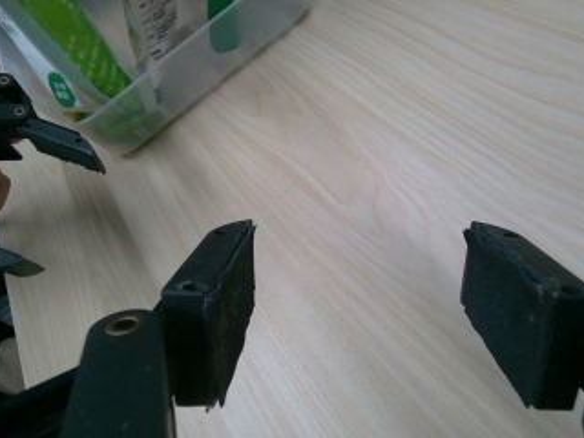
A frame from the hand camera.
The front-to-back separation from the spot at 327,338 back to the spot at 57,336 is 0.078m.
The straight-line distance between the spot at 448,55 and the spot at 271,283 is 0.192m.
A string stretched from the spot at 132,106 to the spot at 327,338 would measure 0.228m.
